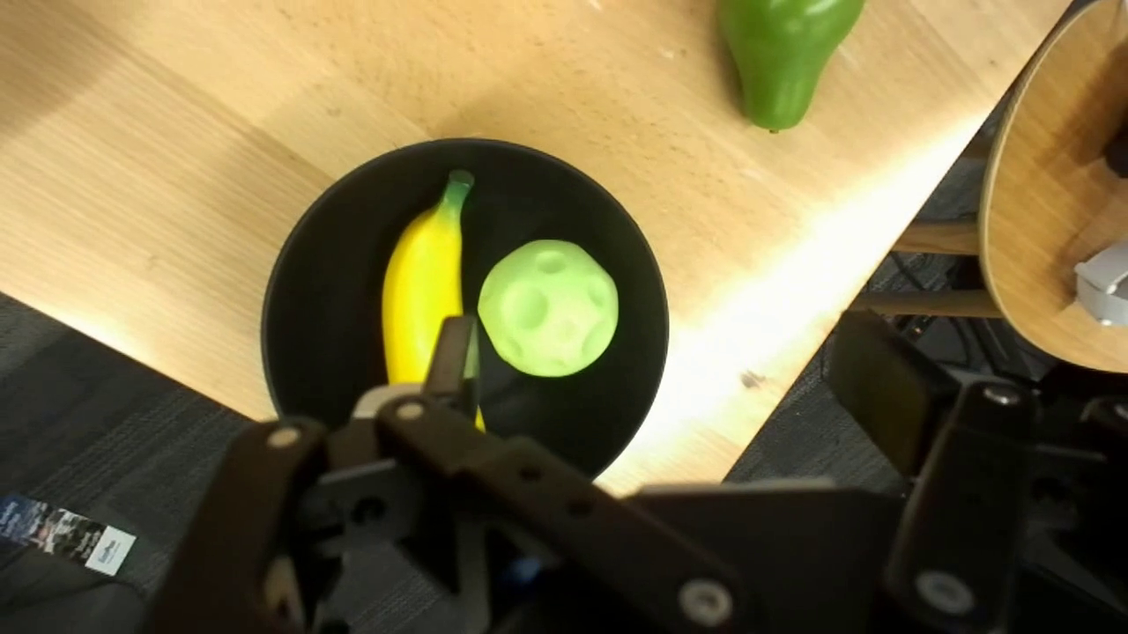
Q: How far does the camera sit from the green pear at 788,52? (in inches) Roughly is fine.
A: 12 inches
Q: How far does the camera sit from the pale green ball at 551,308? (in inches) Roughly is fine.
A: 11 inches
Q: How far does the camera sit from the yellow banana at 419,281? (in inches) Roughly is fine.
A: 12 inches
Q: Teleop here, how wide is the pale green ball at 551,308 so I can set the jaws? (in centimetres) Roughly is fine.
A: 6 centimetres
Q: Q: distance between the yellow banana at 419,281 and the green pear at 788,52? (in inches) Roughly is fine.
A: 8 inches
